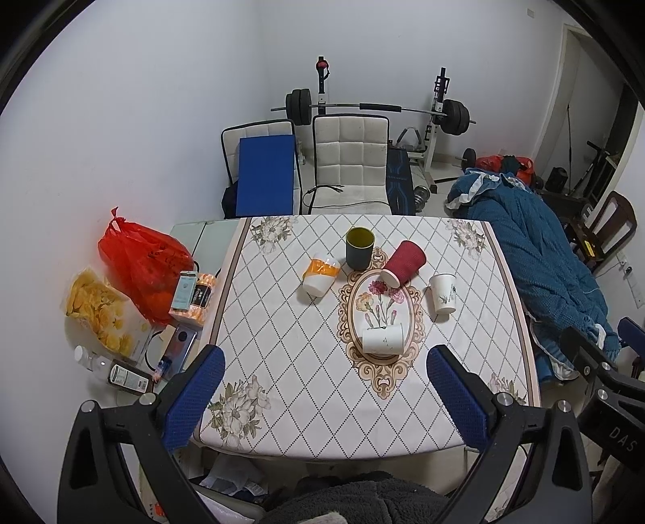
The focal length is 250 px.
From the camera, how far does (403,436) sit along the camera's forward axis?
0.429m

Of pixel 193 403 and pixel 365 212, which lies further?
pixel 365 212

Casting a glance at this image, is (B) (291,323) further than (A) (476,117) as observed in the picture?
No

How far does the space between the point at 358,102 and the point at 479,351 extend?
216.7 centimetres

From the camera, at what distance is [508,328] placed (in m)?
0.544

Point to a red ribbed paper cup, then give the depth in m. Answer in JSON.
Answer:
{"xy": [404, 263], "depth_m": 0.602}

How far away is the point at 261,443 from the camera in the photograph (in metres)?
0.432

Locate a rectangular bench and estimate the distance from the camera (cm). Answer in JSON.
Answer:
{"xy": [282, 362], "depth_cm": 54.2}

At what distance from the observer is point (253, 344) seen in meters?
0.569

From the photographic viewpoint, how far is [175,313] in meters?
0.565

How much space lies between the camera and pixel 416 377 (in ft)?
1.656

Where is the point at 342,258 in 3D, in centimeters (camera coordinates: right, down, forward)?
(5.3, -4.2, 70.5)

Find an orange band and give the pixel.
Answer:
(320, 269)

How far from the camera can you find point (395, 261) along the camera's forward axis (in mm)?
609

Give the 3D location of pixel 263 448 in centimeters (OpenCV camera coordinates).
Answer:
(-12.9, 37.8, 42.5)

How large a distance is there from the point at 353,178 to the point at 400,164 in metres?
0.855

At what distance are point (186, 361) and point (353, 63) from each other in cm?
228.2

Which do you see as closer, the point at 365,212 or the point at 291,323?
the point at 291,323

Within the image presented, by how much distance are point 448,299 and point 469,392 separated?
1.751ft

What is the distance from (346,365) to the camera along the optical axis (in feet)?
1.747
